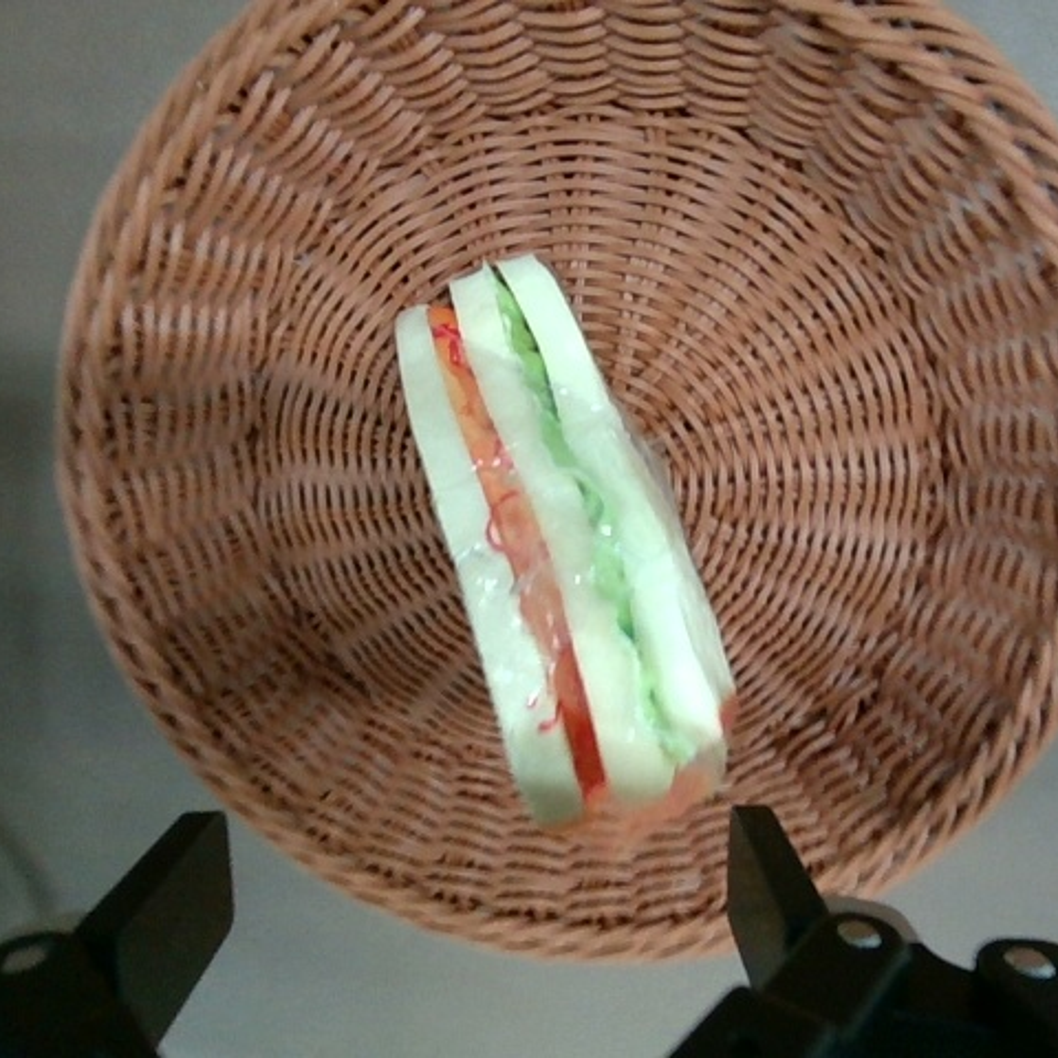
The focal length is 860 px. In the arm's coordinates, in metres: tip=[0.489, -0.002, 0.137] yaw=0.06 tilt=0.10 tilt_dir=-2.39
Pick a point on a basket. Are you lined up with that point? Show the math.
Basket: pixel (217, 439)
Going straight down, the gripper lands at: (543, 775)
Offset right in the picture: about -0.114 m
Offset up in the picture: about 0.059 m
Picture right, in the arm's axes = (cos(yaw), sin(yaw)) = (cos(0.06), sin(0.06)) = (0.998, 0.060)
Picture up, in the arm's axes = (-sin(yaw), cos(yaw)) = (-0.060, 0.998)
Move = offset right * picture right + offset up * picture up = -0.114 * (0.998, 0.060) + 0.059 * (-0.060, 0.998) = (-0.117, 0.052) m
New position = tip + move = (0.489, -0.002) + (-0.117, 0.052) = (0.372, 0.050) m
Distance to move = sqrt((-0.117)^2 + 0.052^2) = 0.128 m
Lined up (within 0.02 m)? 0.128 >= 0.02, so no
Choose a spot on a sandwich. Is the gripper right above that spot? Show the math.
Sandwich: pixel (560, 560)
Going straight down, the gripper lands at: (543, 775)
Offset right in the picture: about 0.001 m
Offset up in the picture: about 0.041 m
Picture right, in the arm's axes = (cos(yaw), sin(yaw)) = (cos(0.06), sin(0.06)) = (0.998, 0.060)
Picture up, in the arm's axes = (-sin(yaw), cos(yaw)) = (-0.060, 0.998)
Move = offset right * picture right + offset up * picture up = 0.001 * (0.998, 0.060) + 0.041 * (-0.060, 0.998) = (-0.001, 0.041) m
New position = tip + move = (0.489, -0.002) + (-0.001, 0.041) = (0.488, 0.039) m
Distance to move = sqrt((-0.001)^2 + 0.041^2) = 0.041 m
Lined up (within 0.02 m)? 0.041 >= 0.02, so no
